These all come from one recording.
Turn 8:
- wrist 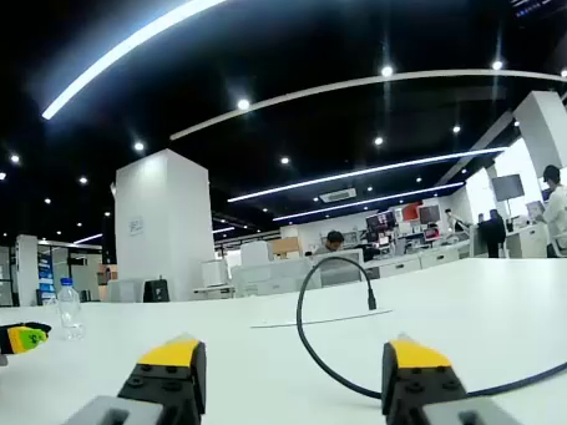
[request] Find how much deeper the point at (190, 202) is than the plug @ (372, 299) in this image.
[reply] ~2.89 m
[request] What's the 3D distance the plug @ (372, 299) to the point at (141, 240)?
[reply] ~3.14 m
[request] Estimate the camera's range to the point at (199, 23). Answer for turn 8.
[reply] ~1.84 m
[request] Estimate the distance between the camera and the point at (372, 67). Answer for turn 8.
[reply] ~2.67 m
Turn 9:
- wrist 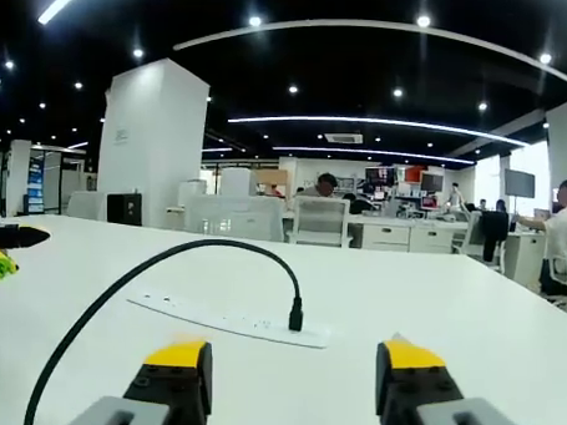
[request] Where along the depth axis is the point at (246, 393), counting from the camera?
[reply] ~0.19 m
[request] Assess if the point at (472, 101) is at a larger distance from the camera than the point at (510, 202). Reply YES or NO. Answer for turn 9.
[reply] NO
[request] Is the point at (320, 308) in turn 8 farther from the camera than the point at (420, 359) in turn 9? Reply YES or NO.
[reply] YES
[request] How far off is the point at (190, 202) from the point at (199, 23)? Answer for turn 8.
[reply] ~2.26 m
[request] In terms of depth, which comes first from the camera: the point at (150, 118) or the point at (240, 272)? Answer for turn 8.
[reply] the point at (240, 272)
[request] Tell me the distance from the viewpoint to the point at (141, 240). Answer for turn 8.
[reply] ~2.94 m
